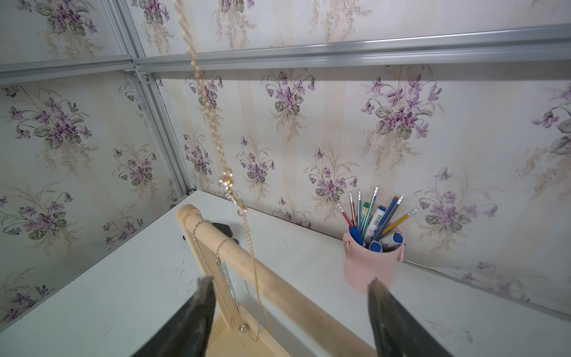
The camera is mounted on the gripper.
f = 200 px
Q1. how far from the wooden dowel at (322, 327) are the gripper tips right now
No need to be exact.
A1. 6 cm.

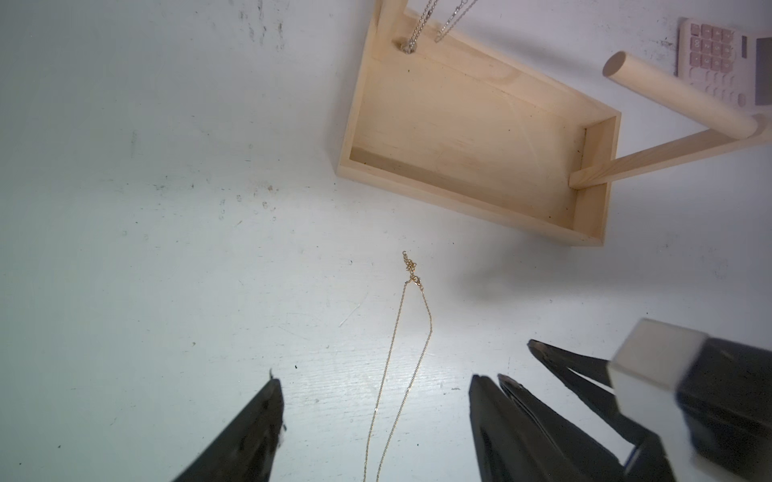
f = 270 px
Q2. how far from the jewelry display stand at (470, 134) are the gripper tips right now
No need to be exact.
A2. 28 cm.

